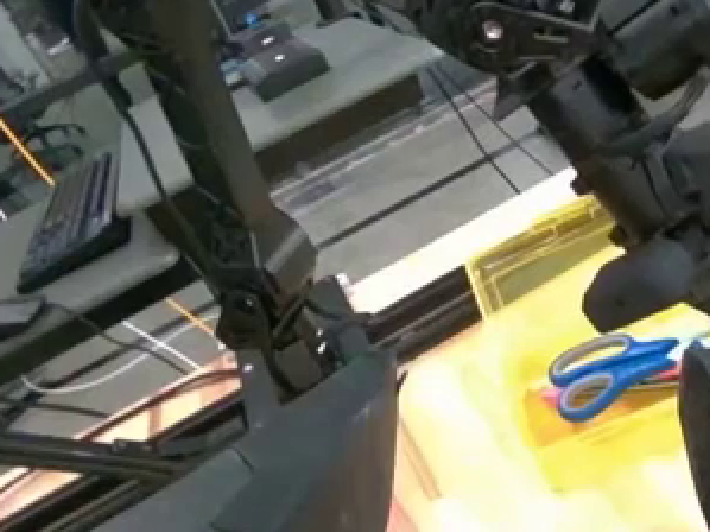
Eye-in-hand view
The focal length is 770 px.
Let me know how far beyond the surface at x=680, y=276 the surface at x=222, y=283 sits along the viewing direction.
About 21.9 centimetres
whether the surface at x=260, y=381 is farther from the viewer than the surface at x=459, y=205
No
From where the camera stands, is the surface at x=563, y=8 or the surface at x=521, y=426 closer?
The surface at x=563, y=8
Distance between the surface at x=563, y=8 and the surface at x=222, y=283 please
About 35.2 centimetres
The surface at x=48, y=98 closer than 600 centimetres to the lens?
Yes
